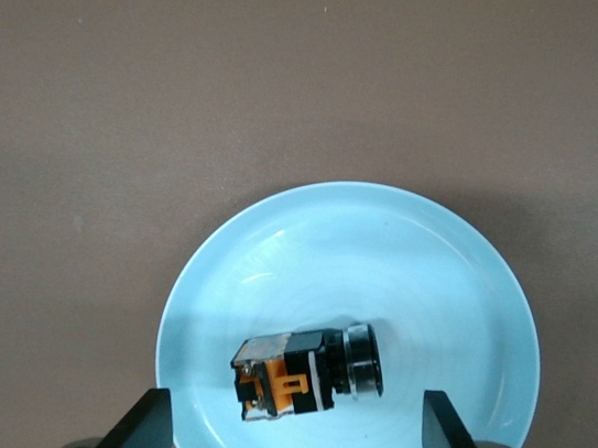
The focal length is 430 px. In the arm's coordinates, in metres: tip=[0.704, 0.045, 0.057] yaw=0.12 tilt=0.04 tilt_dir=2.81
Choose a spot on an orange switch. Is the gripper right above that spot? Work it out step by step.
Orange switch: pixel (304, 373)
Going straight down, the gripper lands at: (303, 388)
Error right in the picture: about 0.001 m
Error up in the picture: about 0.006 m
Picture right, in the arm's axes = (cos(yaw), sin(yaw)) = (cos(0.12), sin(0.12)) = (0.993, 0.120)
Picture up, in the arm's axes = (-sin(yaw), cos(yaw)) = (-0.120, 0.993)
Move = error right * picture right + error up * picture up = 0.001 * (0.993, 0.120) + 0.006 * (-0.120, 0.993) = (0.000, 0.006) m
Goal = tip + move = (0.704, 0.045) + (0.000, 0.006) = (0.704, 0.051) m
Distance to move = sqrt(0.000^2 + 0.006^2) = 0.006 m
Lined up (within 0.02 m)? 0.006 < 0.02, so yes
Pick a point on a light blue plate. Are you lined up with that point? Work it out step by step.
Light blue plate: pixel (354, 260)
Going straight down, the gripper lands at: (303, 388)
Error right in the picture: about 0.025 m
Error up in the picture: about 0.053 m
Picture right, in the arm's axes = (cos(yaw), sin(yaw)) = (cos(0.12), sin(0.12)) = (0.993, 0.120)
Picture up, in the arm's axes = (-sin(yaw), cos(yaw)) = (-0.120, 0.993)
Move = error right * picture right + error up * picture up = 0.025 * (0.993, 0.120) + 0.053 * (-0.120, 0.993) = (0.018, 0.056) m
Goal = tip + move = (0.704, 0.045) + (0.018, 0.056) = (0.722, 0.101) m
Distance to move = sqrt(0.018^2 + 0.056^2) = 0.059 m
Lined up (within 0.02 m)? 0.059 >= 0.02, so no
